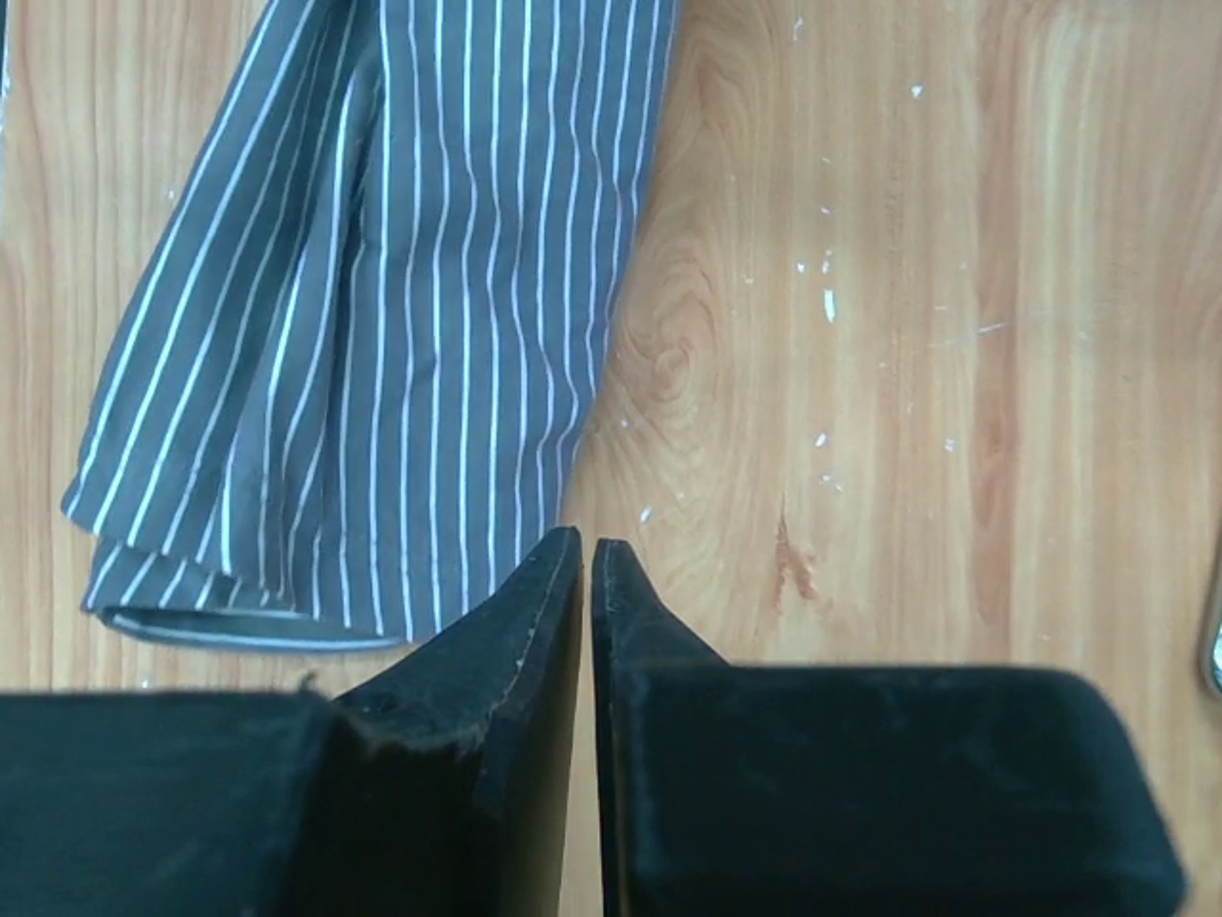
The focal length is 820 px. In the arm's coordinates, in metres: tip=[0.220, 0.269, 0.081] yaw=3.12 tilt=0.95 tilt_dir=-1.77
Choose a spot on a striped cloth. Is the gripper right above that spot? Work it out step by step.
Striped cloth: at (350, 377)
Spot straight below the gripper: (537, 535)
Gap right in the image: about -0.045 m
Gap up in the image: about 0.035 m
Image right, in the arm's axes = (cos(yaw), sin(yaw)) = (cos(3.12), sin(3.12)) = (-1.000, 0.022)
Image up, in the arm's axes = (-sin(yaw), cos(yaw)) = (-0.022, -1.000)
Move = gap right * image right + gap up * image up = -0.045 * (-1.000, 0.022) + 0.035 * (-0.022, -1.000) = (0.044, -0.036) m
New position = tip + move = (0.220, 0.269) + (0.044, -0.036) = (0.264, 0.233) m
Length of the move = sqrt(0.044^2 + (-0.036)^2) = 0.057 m
Lined up (within 0.02 m)? 0.057 >= 0.02, so no
